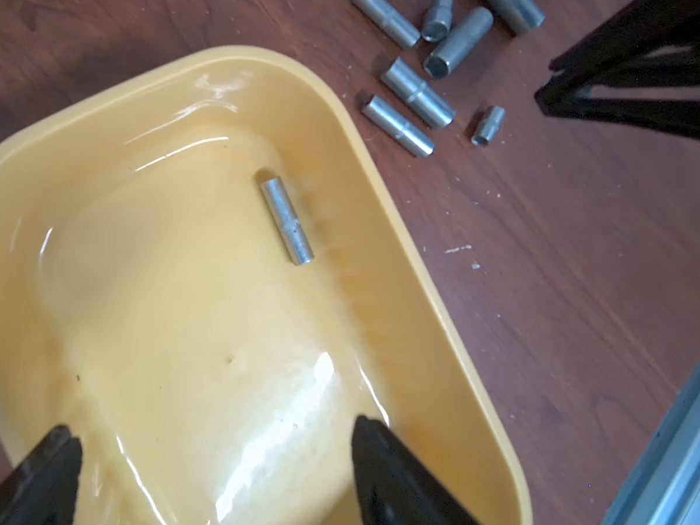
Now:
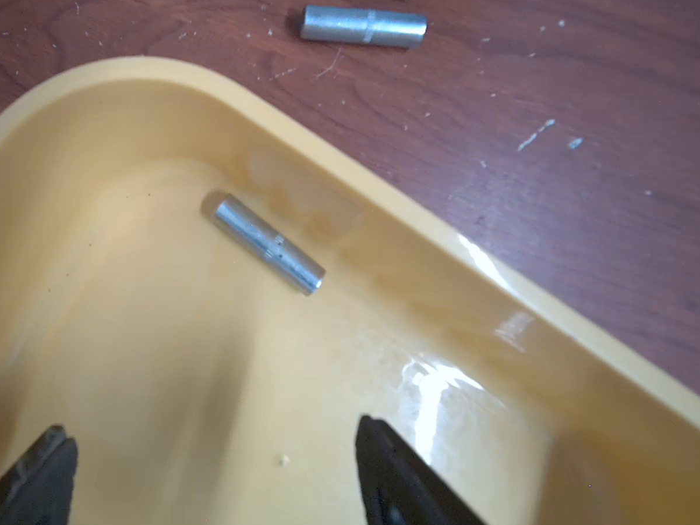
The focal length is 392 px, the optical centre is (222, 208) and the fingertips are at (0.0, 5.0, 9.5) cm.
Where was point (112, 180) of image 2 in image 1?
[206, 123]
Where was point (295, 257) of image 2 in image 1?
[301, 237]
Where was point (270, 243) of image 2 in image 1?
[290, 220]
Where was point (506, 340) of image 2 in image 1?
[404, 349]
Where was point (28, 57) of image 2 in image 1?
[186, 8]
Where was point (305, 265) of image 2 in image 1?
[304, 246]
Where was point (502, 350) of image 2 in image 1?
[397, 354]
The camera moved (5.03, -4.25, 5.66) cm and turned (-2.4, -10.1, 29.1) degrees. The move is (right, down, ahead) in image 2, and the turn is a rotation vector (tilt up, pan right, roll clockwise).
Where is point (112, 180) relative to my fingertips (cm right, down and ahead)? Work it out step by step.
In image 1: (206, 123)
Lens distortion: small
Without the rotation = (206, 123) rotated by (2.4, 10.1, -29.1) degrees = (229, 108)
Parallax in x = 229 − 112 = 117 px
Pixels from centre = 229 − 222 = 7 px
Depth = (focal length × move right − pixels from centre × move ahead) ÷ parallax = (392 × 5.03 − 7 × 5.66) ÷ 117 = (1971.76 − 39.62) ÷ 117 = 1932.14 ÷ 117 = 16.5 cm
Right of the camera = (x − centre x) × depth ÷ focal length = (112 − 222) × 16.5 ÷ 392 = -4.6 cm
Down from the camera = (y − centre y) × depth ÷ focal length = (180 − 208) × 16.5 ÷ 392 = -1.2 cm
From the fingertips = (right, down, depth) − fingertips = (-4.6, -1.2, 16.5) − (0.0, 5.0, 9.5) = (-4.6, -6.2, 7.0) cm
Between the fingers? no
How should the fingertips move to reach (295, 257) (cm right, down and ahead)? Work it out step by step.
In image 1: (301, 237)
Lens distortion: small
Without the rotation = (301, 237) rotated by (2.4, 10.1, -29.1) degrees = (374, 160)
Parallax in y = 160 − 257 = -97 px
Pixels from centre = 160 − 208 = -48 px
Depth = (focal length × move down − pixels from centre × move ahead) ÷ parallax = (392 × (-4.25) − (-48) × 5.66) ÷ (-97) = (-1666 − (-271.68)) ÷ (-97) = -1394.32 ÷ (-97) = 14.4 cm
Right of the camera = (x − centre x) × depth ÷ focal length = (295 − 222) × 14.4 ÷ 392 = 2.7 cm
Down from the camera = (y − centre y) × depth ÷ focal length = (257 − 208) × 14.4 ÷ 392 = 1.8 cm
From the fingertips = (right, down, depth) − fingertips = (2.7, 1.8, 14.4) − (0.0, 5.0, 9.5) = (2.7, -3.2, 4.9) cm
Between the fingers? no
